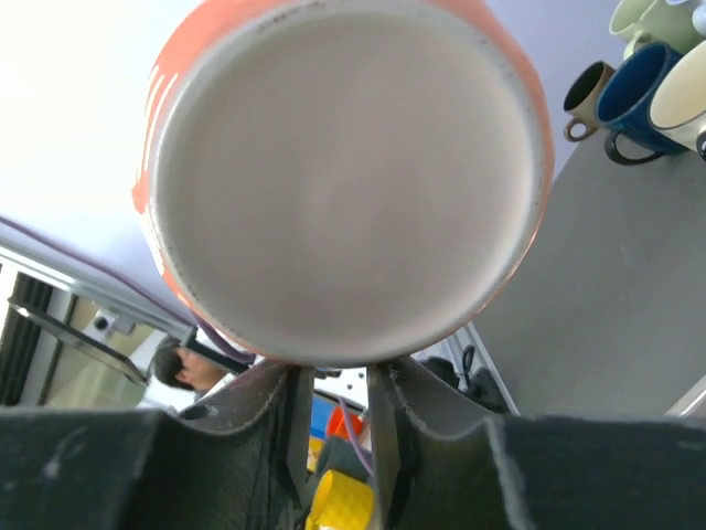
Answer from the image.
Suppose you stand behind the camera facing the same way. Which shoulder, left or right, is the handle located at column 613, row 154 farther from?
left
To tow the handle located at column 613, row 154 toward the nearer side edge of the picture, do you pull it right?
yes
